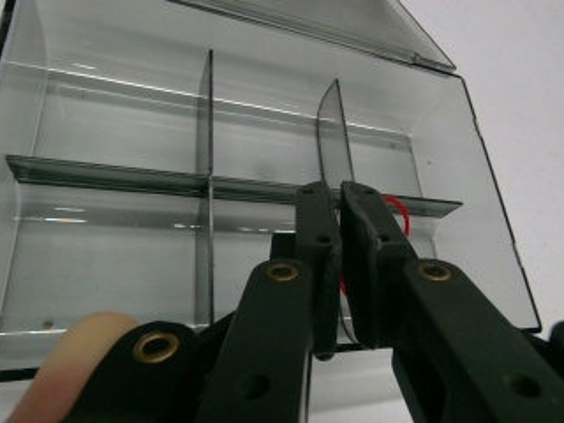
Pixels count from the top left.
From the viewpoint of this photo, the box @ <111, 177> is 0.13 metres away.
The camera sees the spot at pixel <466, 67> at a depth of 0.26 metres.
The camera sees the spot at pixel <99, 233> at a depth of 0.14 metres.
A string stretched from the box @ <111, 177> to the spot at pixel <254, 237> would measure 0.06 metres.
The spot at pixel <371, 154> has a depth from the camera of 0.20 metres.
